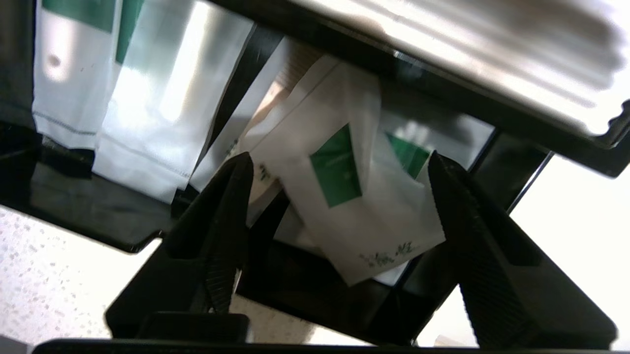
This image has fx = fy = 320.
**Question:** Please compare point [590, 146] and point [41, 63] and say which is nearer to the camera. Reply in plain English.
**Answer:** Point [590, 146], it seems.

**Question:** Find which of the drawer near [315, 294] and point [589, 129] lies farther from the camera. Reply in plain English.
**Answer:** the drawer near [315, 294]

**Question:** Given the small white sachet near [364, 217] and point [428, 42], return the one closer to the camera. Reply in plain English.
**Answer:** Point [428, 42] is in front.

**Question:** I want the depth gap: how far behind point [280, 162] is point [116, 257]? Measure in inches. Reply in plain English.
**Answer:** It's 2.3 inches deeper.

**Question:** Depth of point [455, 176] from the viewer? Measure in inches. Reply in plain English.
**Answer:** Its depth is about 4.6 inches.

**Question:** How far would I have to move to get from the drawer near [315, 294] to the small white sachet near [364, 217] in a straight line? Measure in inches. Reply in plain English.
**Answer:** Close to 1.7 inches.

